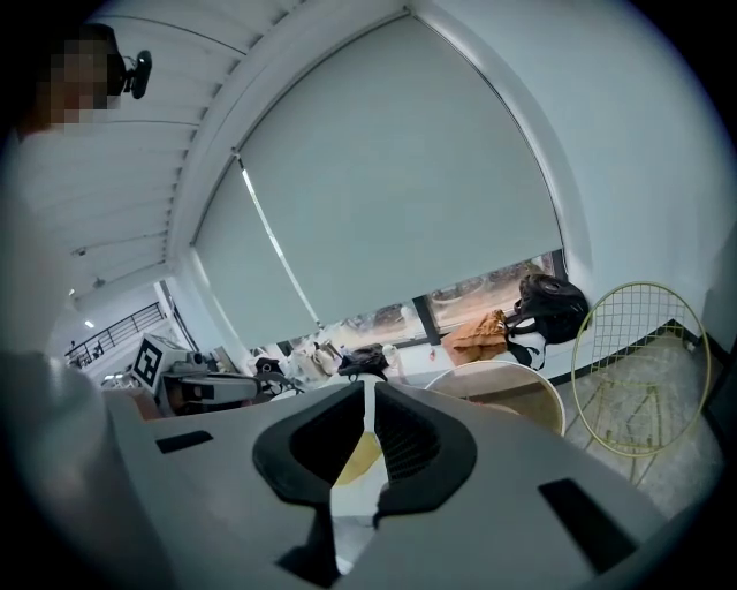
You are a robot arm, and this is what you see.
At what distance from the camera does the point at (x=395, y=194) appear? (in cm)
roughly 85.2cm
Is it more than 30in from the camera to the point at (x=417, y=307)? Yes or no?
yes
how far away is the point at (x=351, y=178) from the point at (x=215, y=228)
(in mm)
roughly 1743mm
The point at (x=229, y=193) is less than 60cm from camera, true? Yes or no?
no
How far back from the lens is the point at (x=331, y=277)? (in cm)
roughly 118.2cm
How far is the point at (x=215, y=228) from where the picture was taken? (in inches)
roughly 59.5in
